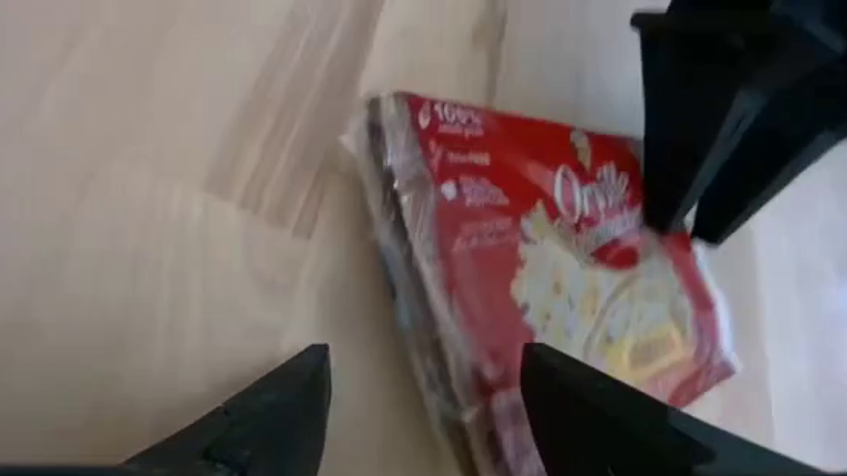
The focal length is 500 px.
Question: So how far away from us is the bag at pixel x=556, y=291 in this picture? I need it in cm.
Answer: Approximately 15 cm

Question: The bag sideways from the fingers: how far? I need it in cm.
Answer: Right 4 cm

